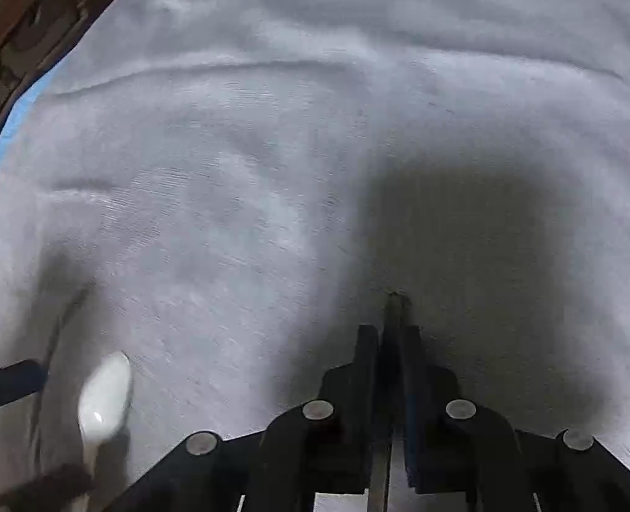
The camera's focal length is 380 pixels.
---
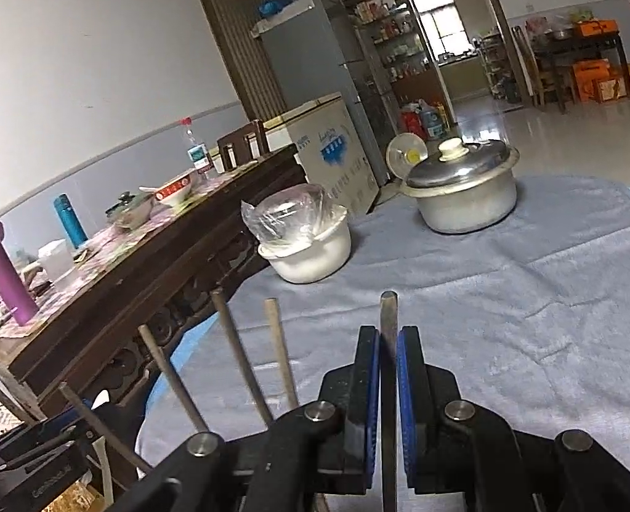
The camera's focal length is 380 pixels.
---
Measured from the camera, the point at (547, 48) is 301.4 centimeters away.
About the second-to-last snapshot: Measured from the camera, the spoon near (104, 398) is 14.9 centimeters away.
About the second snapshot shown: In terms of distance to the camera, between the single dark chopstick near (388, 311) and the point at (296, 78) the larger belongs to the point at (296, 78).
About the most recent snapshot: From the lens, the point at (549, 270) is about 41.6 centimeters away.
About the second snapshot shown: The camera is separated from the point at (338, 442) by 7.3 centimeters.
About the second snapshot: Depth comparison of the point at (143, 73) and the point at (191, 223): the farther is the point at (143, 73).
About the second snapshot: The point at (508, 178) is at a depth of 55.8 centimeters.
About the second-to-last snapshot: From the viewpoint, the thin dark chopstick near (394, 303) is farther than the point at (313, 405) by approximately 4.6 centimeters.
